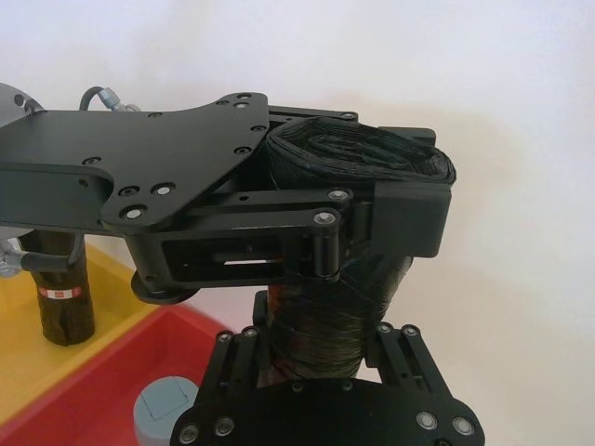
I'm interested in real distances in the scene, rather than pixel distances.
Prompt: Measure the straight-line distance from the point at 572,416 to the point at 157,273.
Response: The Euclidean distance from the point at 572,416 to the point at 157,273 measures 271 mm.

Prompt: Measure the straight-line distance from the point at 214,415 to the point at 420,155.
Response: The Euclidean distance from the point at 214,415 to the point at 420,155 measures 99 mm.

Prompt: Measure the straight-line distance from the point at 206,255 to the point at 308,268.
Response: The Euclidean distance from the point at 206,255 to the point at 308,268 measures 28 mm.

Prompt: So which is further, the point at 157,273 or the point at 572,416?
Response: Comparing the point at 157,273 with the point at 572,416, the object at greater depth is the point at 572,416.

